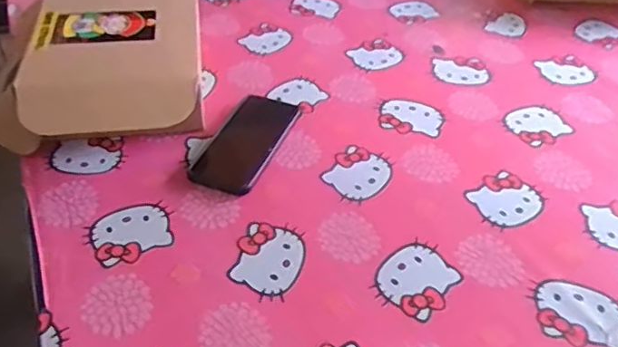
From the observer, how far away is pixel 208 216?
62.3 centimetres

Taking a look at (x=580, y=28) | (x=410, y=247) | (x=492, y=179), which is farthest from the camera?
(x=580, y=28)

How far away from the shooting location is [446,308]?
549 mm

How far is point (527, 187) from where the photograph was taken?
67.4 cm

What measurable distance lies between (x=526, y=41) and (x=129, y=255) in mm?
677

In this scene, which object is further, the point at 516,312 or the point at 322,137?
the point at 322,137

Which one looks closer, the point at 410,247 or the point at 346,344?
the point at 346,344

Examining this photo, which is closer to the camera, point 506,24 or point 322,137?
point 322,137

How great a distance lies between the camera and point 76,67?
0.681 meters

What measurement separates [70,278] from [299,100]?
37.3 cm

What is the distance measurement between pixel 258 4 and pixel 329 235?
50.4cm

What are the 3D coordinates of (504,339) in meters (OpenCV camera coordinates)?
(0.176, 0.150, 0.526)

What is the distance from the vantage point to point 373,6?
971mm

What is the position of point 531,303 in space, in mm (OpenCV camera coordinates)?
(212, 124, 556)

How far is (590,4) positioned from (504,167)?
0.478m

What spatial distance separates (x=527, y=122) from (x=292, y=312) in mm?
416

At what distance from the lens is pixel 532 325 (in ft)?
1.765

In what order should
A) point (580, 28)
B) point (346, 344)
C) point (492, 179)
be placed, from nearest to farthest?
point (346, 344) < point (492, 179) < point (580, 28)

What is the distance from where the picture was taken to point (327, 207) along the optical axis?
645 millimetres

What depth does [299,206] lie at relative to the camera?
0.641 metres

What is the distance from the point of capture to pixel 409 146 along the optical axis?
2.357 feet

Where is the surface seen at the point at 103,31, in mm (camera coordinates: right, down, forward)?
(-263, -182, 756)

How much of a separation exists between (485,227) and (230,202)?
277 millimetres
